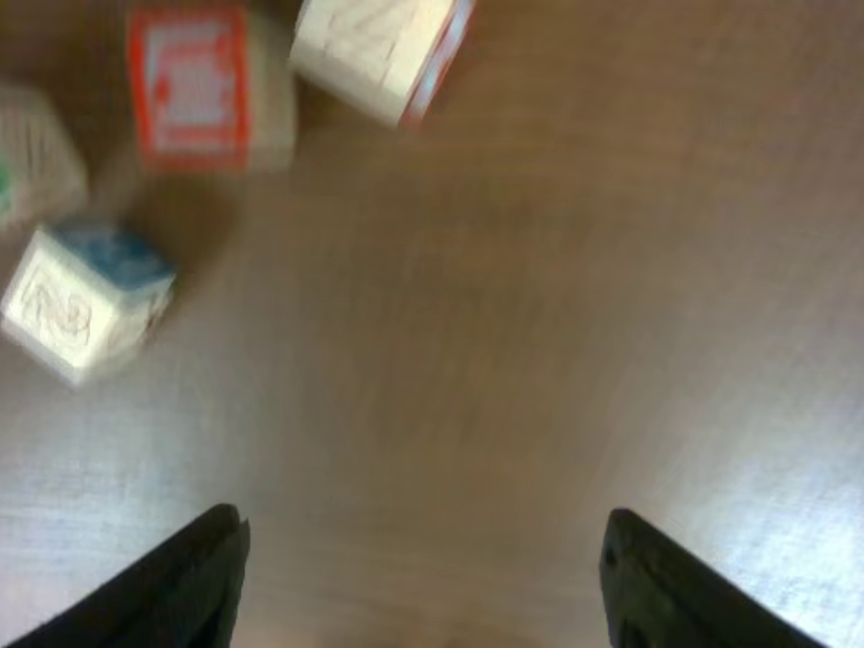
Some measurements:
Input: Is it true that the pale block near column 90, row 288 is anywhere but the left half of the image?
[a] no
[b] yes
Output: a
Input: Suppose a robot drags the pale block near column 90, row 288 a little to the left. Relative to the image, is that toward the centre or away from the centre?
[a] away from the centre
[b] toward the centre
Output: a
